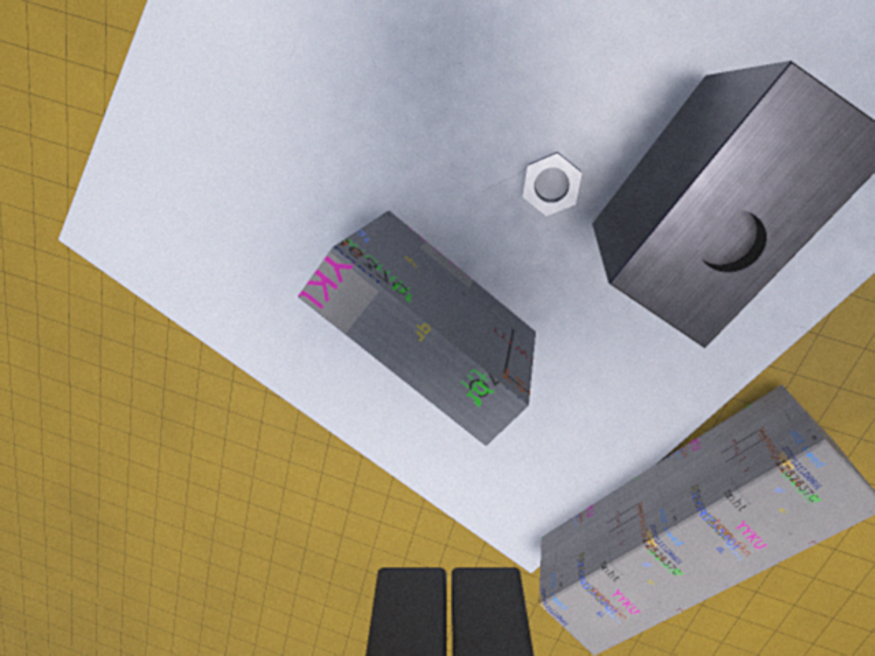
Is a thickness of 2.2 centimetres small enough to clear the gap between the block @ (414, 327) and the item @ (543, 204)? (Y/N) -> Y.
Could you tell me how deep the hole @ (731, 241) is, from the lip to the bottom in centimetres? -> 0.8
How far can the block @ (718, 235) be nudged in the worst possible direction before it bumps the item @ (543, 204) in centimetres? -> 1.1
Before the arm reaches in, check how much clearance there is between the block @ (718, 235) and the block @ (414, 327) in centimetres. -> 4.7
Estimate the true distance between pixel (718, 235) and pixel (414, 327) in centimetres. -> 8.8
